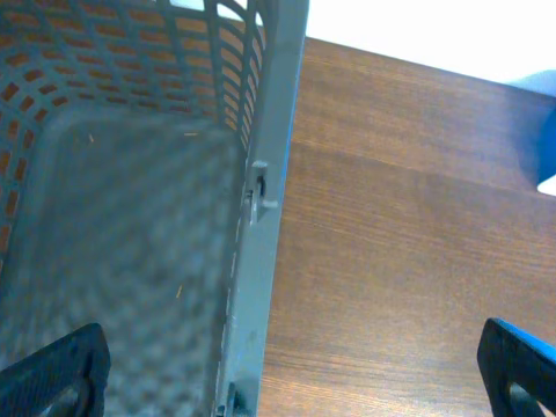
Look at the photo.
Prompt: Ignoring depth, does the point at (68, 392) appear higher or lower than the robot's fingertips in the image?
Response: Lower.

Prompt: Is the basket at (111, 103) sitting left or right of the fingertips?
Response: Left.

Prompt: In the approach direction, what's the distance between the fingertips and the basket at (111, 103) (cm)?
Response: About 37.3 centimeters.

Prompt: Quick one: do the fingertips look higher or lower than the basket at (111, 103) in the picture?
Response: Lower.

